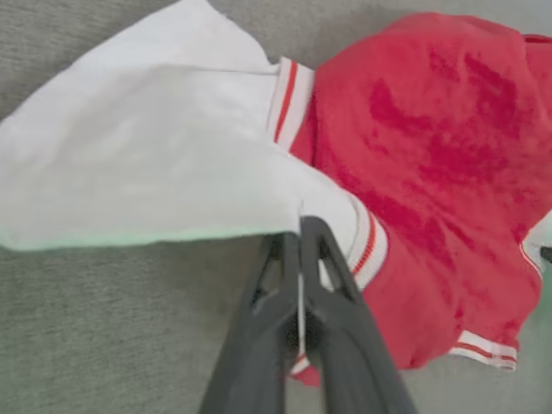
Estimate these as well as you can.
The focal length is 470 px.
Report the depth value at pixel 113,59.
It's 159 mm away.
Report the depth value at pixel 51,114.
It's 147 mm away.
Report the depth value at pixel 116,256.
It's 166 mm away.
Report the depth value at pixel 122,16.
It's 172 mm away.
